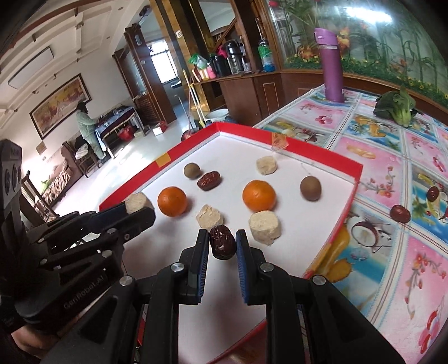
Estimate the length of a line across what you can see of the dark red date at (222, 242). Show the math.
Real span ≈ 2.6 cm
Edges: (218, 224), (226, 260)
Apparent span = √((226 − 218)² + (260 − 224)²) = 37 px
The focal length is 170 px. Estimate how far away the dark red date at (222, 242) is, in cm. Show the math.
Distance = focal length × real span / apparent span = 170 × 2.6 / 37 = 11.9 cm
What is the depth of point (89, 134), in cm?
254.9
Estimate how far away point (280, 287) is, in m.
0.063
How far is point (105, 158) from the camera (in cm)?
303.1
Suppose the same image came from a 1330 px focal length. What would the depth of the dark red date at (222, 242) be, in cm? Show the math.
Distance = focal length × real span / apparent span = 1330 × 2.6 / 37 = 93.5 cm
